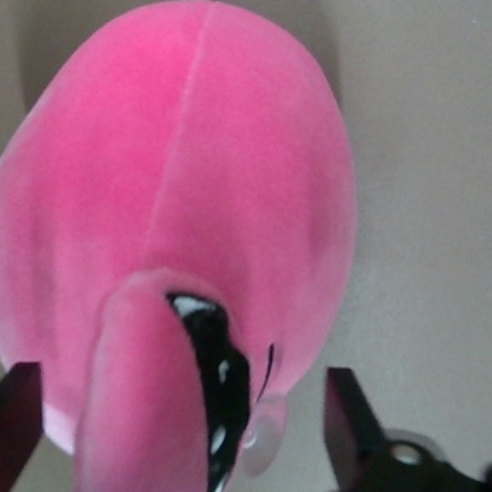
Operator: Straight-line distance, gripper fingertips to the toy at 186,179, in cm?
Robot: 7.1
